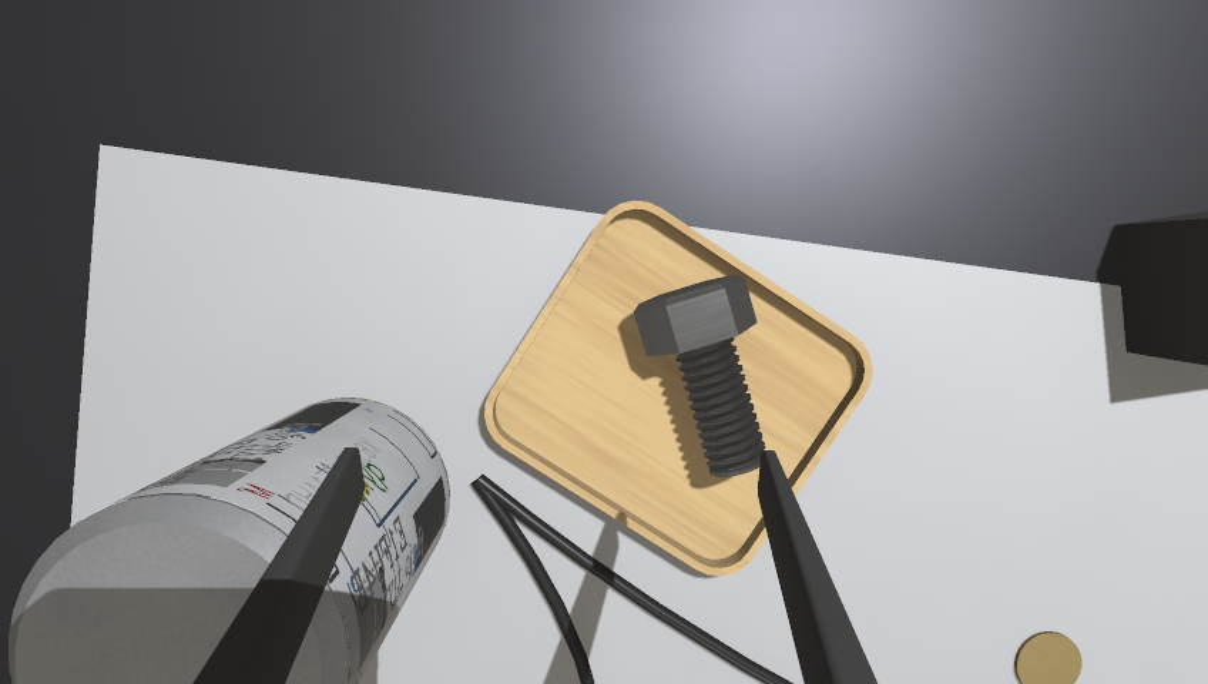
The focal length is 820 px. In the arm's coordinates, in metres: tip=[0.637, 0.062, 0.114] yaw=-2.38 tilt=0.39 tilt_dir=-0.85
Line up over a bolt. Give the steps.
Bolt: at (710, 365)
Going straight down, the gripper lands at: (572, 395)
Gap right in the picture ≈ 0.042 m
Gap up in the picture ≈ 0.014 m
Picture right, in the arm's axes = (cos(yaw), sin(yaw)) = (cos(-2.38), sin(-2.38)) = (-0.724, -0.690)
Picture up, in the arm's axes = (-sin(yaw), cos(yaw)) = (0.690, -0.724)
Move = gap right · picture right + gap up · picture up = 0.042 · (-0.724, -0.690) + 0.014 · (0.690, -0.724) = (-0.021, -0.039) m
Target = tip + move = (0.637, 0.062) + (-0.021, -0.039) = (0.616, 0.023) m
Length of the move = √((-0.021)² + (-0.039)²) = 0.044 m
Already lined up (within 0.02 m)? 0.044 ≥ 0.02, so no
